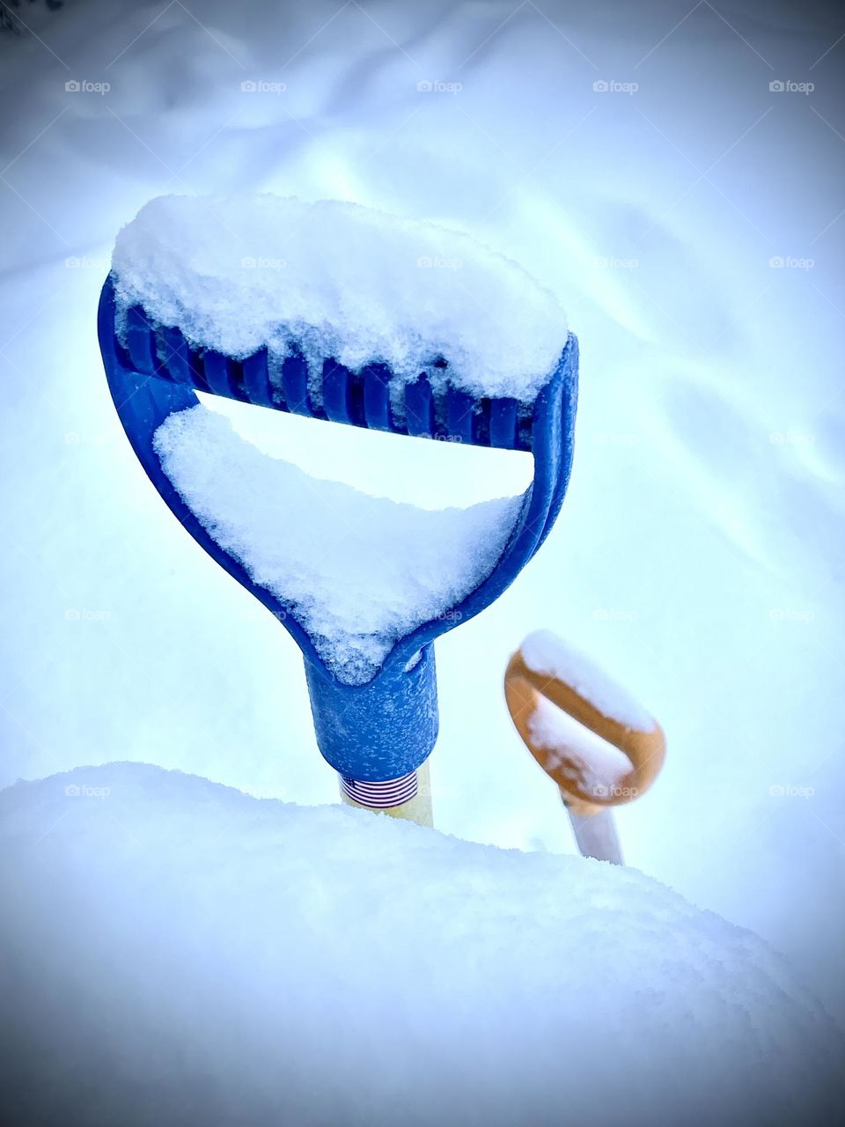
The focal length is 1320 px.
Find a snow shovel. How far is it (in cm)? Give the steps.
Position in the image: (364, 395)
Edges: (112, 274), (427, 820)
Size in pixels = √((427 - 112)² + (820 - 274)²) = 630 px
Real size ≈ 17.5 cm
Distance from the camera = focal length · real size / size in pixels = 1320 · 17.5 / 630 = 36.7 cm
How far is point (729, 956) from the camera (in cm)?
35.0
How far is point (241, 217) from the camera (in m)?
0.35
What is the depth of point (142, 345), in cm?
36.2
